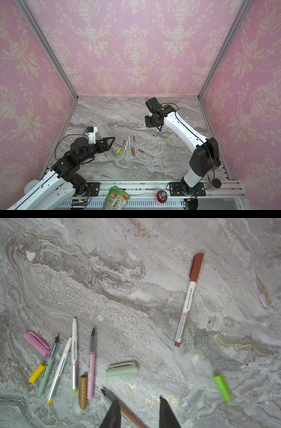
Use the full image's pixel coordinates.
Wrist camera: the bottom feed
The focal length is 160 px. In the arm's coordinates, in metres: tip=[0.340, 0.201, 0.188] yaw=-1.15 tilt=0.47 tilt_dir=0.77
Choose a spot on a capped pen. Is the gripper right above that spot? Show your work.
Capped pen: at (188, 299)
Where the gripper would land: (154, 348)
Gap right in the picture ≈ 0.054 m
Gap up in the picture ≈ 0.077 m
Picture right, in the arm's axes = (cos(yaw), sin(yaw)) = (cos(-1.15), sin(-1.15)) = (0.408, -0.913)
Picture up, in the arm's axes = (-sin(yaw), cos(yaw)) = (0.913, 0.408)
Move = gap right × picture right + gap up × picture up = 0.054 × (0.408, -0.913) + 0.077 × (0.913, 0.408) = (0.092, -0.018) m
Goal = tip + move = (0.340, 0.201) + (0.092, -0.018) = (0.432, 0.183) m
Distance to move = √(0.092² + (-0.018)²) = 0.094 m
Lined up (within 0.02 m)? 0.094 ≥ 0.02, so no
